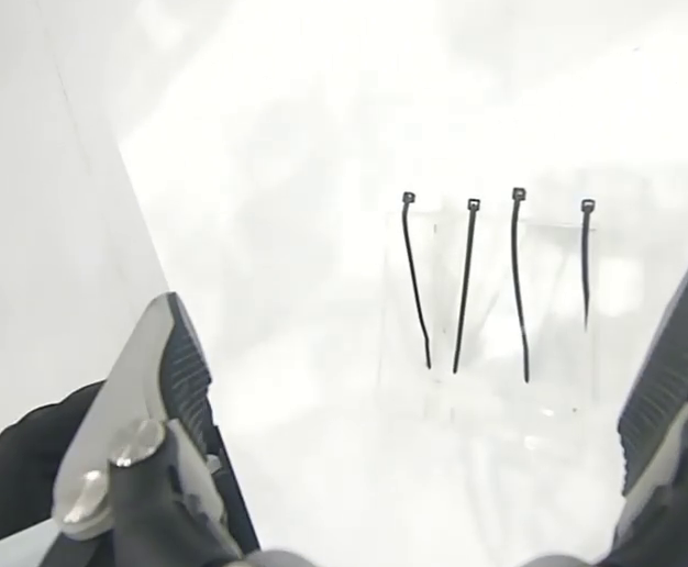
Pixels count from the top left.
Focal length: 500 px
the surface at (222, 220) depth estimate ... 0.34 m.
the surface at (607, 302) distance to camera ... 0.20 m.
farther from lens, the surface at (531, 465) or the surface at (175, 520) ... The surface at (531, 465).
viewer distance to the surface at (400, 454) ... 0.28 m.
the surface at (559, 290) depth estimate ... 0.21 m.
